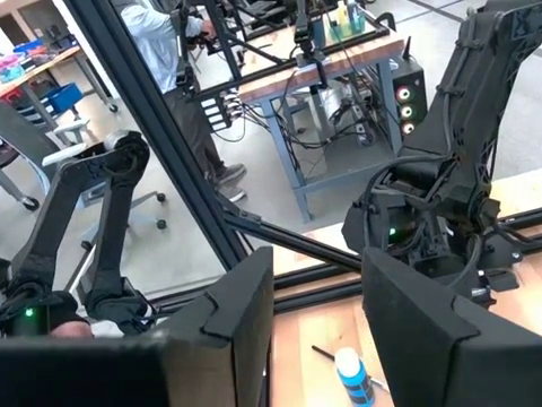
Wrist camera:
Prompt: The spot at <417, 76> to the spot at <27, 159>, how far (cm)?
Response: 232

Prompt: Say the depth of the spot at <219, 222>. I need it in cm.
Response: 53

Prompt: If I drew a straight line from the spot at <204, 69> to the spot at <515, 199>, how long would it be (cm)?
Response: 177

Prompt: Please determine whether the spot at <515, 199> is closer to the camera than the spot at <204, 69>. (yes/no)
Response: yes

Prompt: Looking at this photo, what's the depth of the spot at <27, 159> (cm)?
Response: 216

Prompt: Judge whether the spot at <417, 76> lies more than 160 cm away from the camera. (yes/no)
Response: yes

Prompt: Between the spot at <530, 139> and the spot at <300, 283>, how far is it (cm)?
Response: 203

